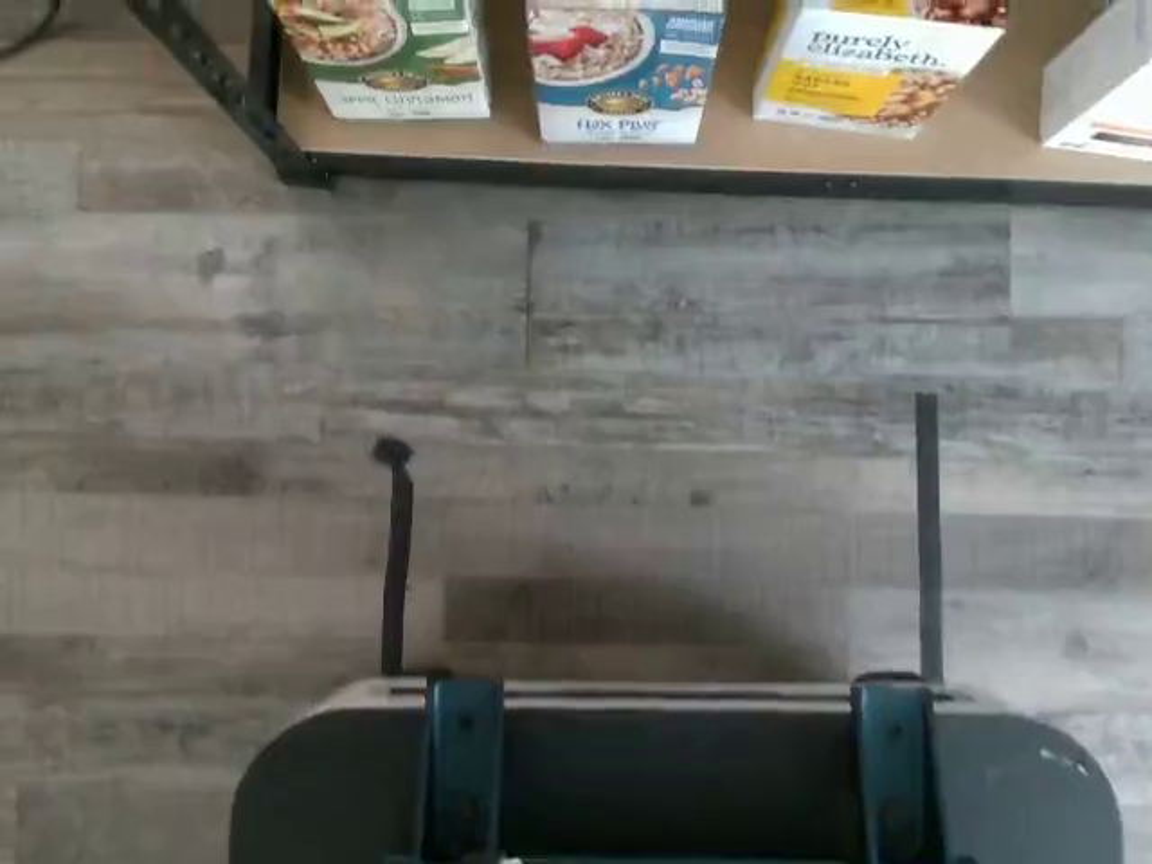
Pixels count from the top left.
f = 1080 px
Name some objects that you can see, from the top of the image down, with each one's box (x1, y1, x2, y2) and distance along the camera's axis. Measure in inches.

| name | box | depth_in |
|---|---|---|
| blue oatmeal box | [527, 0, 724, 144] | 29.8 |
| green oatmeal box | [272, 0, 490, 121] | 30.2 |
| yellow white granola box | [754, 0, 1008, 139] | 29.6 |
| white box | [1040, 0, 1152, 160] | 31.0 |

